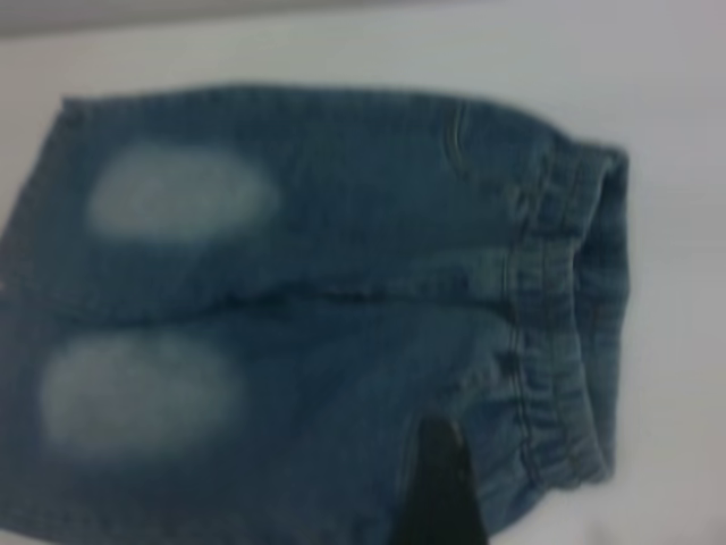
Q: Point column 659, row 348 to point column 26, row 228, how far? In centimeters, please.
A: 52.2 centimeters
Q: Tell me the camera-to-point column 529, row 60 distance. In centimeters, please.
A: 55.7 centimeters
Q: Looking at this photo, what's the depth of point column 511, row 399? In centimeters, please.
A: 42.5 centimeters
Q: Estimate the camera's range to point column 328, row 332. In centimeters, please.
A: 48.2 centimeters
